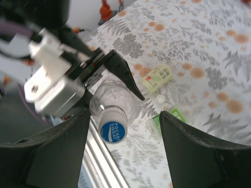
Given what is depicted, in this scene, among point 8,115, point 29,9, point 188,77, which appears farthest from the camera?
point 8,115

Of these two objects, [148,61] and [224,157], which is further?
[148,61]

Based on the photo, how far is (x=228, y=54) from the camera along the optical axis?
1.666 ft

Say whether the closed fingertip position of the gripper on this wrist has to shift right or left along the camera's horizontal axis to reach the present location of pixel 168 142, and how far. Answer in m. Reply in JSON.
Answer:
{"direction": "right", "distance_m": 0.034}

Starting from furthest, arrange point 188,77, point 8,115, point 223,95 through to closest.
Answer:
point 8,115
point 188,77
point 223,95

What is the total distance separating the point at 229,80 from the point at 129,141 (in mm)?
361

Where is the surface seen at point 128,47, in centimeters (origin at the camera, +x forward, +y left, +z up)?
(63.8, -0.7, 19.0)

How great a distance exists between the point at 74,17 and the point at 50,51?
709mm

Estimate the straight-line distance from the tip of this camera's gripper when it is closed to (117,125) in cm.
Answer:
1.4

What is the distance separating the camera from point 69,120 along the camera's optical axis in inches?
4.33

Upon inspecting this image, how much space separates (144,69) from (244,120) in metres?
0.339

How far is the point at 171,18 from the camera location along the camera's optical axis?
64.2cm

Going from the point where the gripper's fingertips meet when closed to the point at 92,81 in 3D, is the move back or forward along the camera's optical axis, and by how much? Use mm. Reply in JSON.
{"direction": "forward", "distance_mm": 73}

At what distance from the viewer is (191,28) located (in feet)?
1.946

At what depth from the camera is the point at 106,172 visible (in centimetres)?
45.3

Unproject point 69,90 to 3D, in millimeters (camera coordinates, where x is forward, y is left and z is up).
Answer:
(134, 49, 2)

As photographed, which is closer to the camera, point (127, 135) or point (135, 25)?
point (127, 135)

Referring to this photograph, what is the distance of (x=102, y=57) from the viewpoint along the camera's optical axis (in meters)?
0.182

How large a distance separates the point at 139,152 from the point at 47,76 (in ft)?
1.270

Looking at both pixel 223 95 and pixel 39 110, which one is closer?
pixel 39 110

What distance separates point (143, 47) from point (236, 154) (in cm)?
60.4

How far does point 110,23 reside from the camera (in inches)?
28.88

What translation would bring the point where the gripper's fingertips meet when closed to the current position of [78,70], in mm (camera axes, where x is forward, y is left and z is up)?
(-15, 40, 39)

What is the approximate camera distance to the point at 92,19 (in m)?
0.776

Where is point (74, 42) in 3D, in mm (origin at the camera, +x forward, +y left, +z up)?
(211, 72, 70)

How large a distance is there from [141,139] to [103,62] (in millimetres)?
343

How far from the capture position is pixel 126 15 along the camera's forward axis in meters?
0.728
